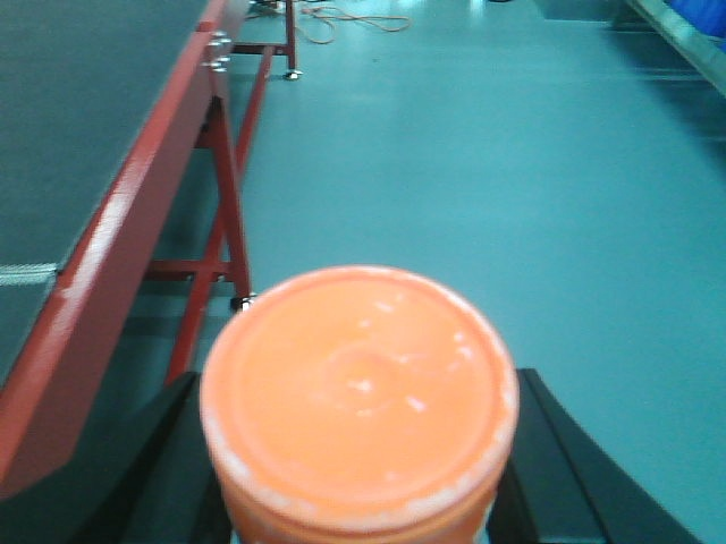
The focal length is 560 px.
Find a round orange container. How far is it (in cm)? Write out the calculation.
Pixel: (357, 387)
Edge pixels: (200, 405), (517, 405)
Apparent size = 517 - 200 = 317 px
Actual size: about 5.2 cm
Distance from the camera = focal length * actual size / apparent size = 560 * 5.2 / 317 = 9.2 cm
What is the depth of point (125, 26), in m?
1.008
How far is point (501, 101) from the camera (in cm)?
234.7
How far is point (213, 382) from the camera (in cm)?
9.6
